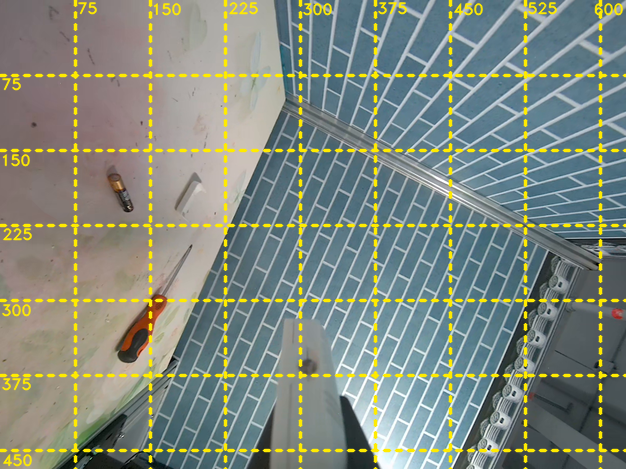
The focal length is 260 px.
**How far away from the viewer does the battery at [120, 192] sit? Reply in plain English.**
Somewhere near 0.260 meters.

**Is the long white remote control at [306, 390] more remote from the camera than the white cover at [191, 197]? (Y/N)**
N.

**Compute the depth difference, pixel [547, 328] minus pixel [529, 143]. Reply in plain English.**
Something like 0.253 meters.

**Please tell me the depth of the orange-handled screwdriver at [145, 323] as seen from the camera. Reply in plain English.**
I'd say 0.398 meters.

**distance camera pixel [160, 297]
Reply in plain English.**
0.424 meters.

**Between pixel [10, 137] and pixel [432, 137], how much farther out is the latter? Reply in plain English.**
About 0.429 meters.

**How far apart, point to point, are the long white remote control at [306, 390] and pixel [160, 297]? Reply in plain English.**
~0.438 meters

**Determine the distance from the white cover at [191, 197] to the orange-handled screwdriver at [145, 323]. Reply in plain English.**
Estimated: 0.196 meters.

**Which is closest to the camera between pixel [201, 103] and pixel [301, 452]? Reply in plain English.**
It looks like pixel [301, 452] is nearer.

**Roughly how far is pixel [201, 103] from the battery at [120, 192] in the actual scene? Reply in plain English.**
I get 0.155 meters.

